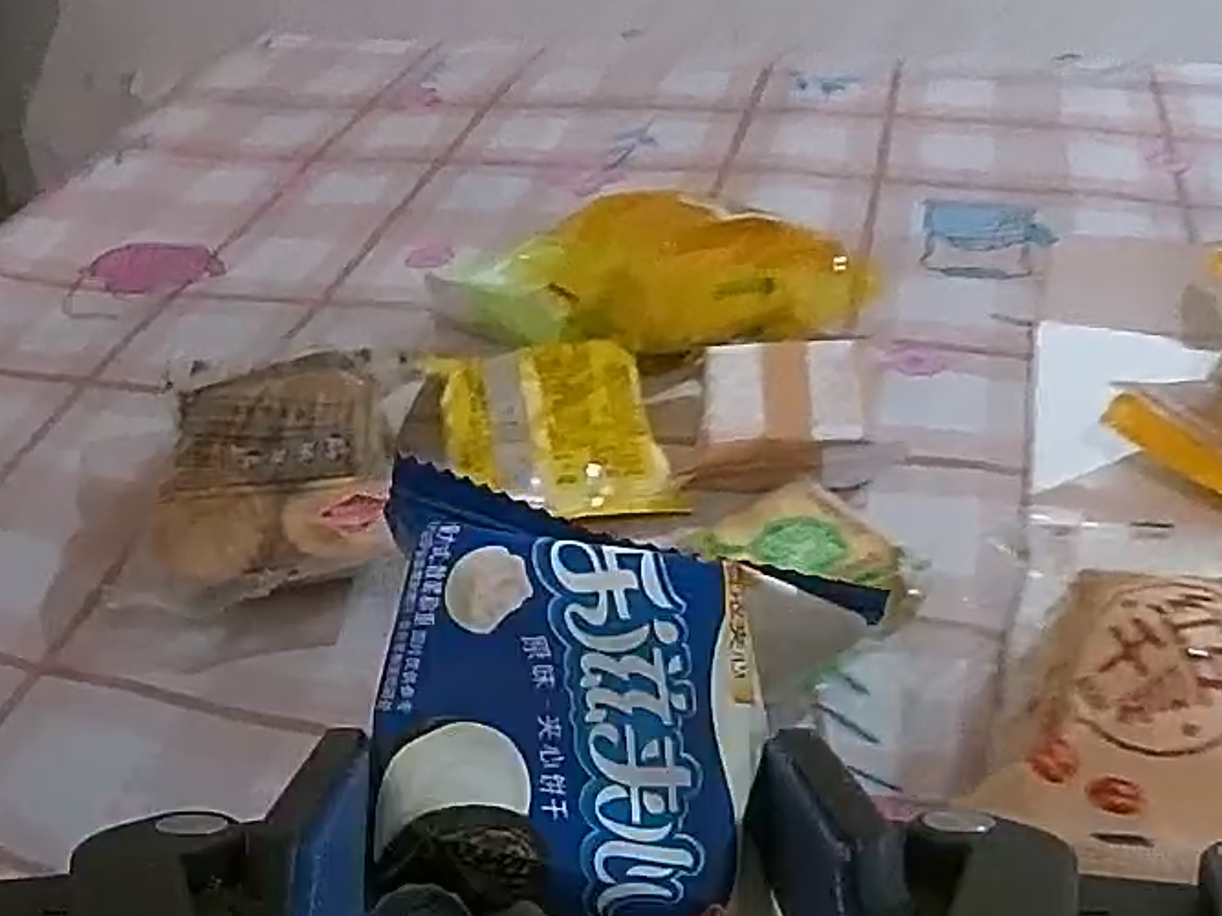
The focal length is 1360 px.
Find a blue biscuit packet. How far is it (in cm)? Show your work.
Pixel: (570, 722)
Endpoints: (375, 747), (753, 773)
Size in pixels = sqrt((753 - 375)^2 + (773 - 747)^2) = 379 px
Physical size ≈ 3.7 cm
Depth = focal length * physical size / size in pixels = 1360 * 3.7 / 379 = 13.3 cm
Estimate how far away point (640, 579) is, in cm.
13.9
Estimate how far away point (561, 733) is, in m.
0.130
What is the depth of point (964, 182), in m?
0.546
